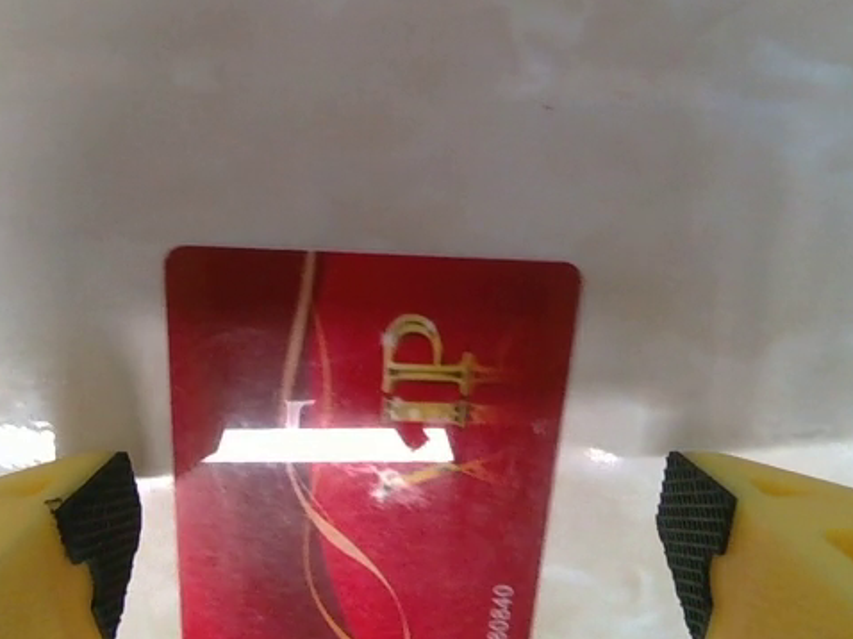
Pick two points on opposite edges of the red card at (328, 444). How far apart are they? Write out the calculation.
Real size ≈ 5.5 cm
Endpoints: (172, 444), (559, 444)
Size in the image = 559 - 172 = 387 px
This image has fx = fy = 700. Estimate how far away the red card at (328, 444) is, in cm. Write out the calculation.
Distance from the camera = focal length * real size / size in the image = 700 * 5.5 / 387 = 9.9 cm
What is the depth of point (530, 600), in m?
0.108
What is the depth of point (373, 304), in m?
0.093
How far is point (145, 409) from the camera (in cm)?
9.7
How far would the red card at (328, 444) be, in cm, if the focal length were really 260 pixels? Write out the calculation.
Distance from the camera = focal length * real size / size in the image = 260 * 5.5 / 387 = 3.7 cm
